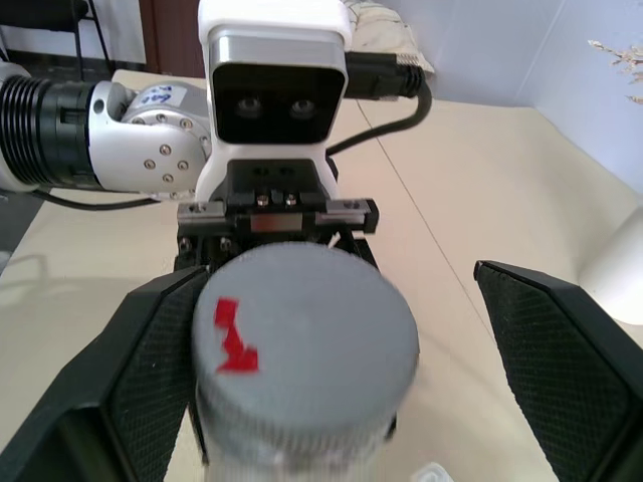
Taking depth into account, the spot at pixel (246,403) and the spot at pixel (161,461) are 1.8 centimeters apart.
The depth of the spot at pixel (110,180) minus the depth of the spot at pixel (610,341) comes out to 14.9 centimeters.
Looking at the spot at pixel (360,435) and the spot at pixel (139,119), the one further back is the spot at pixel (139,119).
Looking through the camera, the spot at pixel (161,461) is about 6.7 centimeters away.
